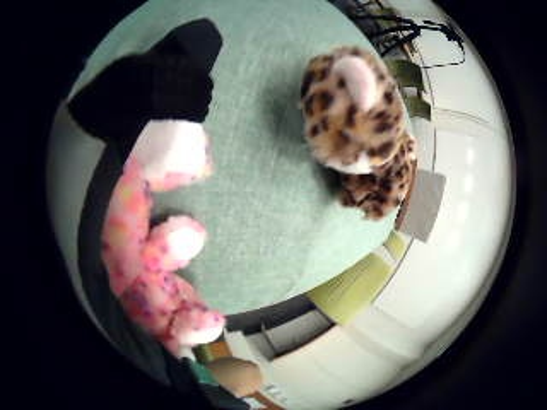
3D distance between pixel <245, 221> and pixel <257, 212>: 0.008 metres.
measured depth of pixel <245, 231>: 0.074 metres.
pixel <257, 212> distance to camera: 0.074 metres.
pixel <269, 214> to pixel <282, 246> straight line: 0.031 metres.
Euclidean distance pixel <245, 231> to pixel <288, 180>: 0.040 metres.
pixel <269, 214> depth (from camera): 0.078 metres.
